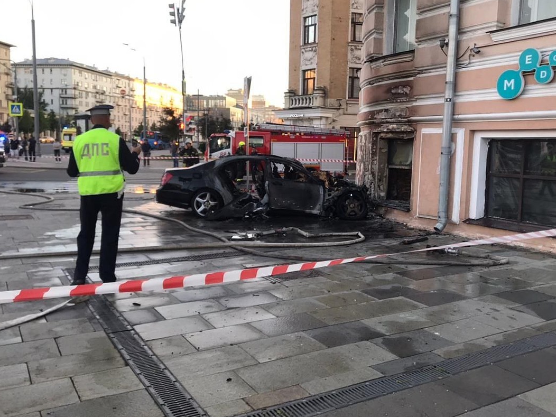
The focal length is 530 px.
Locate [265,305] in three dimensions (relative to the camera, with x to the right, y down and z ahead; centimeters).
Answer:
(-13, 99, 546)

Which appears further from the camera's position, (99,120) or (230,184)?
(230,184)

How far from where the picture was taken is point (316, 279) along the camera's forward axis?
6.49m

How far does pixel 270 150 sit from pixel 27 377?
2185 centimetres

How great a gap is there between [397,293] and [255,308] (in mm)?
1675

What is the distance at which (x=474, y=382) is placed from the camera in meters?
3.77

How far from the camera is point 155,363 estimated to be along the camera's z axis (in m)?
4.01

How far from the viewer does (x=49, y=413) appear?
3261 mm

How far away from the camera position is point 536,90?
806 cm

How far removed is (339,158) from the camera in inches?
1054

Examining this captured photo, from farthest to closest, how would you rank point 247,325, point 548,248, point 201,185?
1. point 201,185
2. point 548,248
3. point 247,325

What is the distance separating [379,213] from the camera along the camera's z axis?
39.5ft

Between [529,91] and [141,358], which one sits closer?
[141,358]

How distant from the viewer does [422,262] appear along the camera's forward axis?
736 cm

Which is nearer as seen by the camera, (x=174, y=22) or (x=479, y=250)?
(x=479, y=250)

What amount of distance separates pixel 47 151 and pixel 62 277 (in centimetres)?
5473

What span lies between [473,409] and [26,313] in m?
3.99

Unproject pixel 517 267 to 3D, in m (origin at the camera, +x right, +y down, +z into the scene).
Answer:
(3.30, 0.82, 7.25)

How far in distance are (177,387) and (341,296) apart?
2.54 meters

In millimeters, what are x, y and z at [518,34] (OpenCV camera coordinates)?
(3820, -2765, 8301)

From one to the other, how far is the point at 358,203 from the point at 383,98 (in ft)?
7.70

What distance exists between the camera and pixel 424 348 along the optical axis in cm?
438

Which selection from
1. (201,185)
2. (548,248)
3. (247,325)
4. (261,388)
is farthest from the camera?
(201,185)
